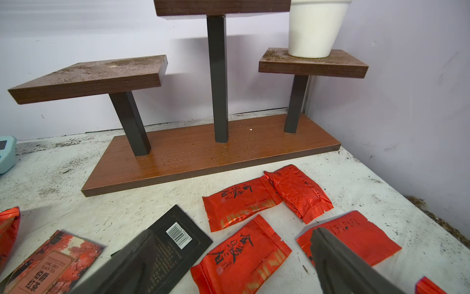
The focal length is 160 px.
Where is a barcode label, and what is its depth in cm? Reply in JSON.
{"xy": [175, 232], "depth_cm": 21.3}
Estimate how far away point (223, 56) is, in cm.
25.4
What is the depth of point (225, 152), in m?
0.32
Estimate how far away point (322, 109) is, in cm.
42.4
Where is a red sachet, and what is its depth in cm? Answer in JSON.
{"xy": [234, 270], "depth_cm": 16.9}
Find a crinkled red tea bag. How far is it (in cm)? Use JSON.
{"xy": [230, 205], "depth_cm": 23.2}
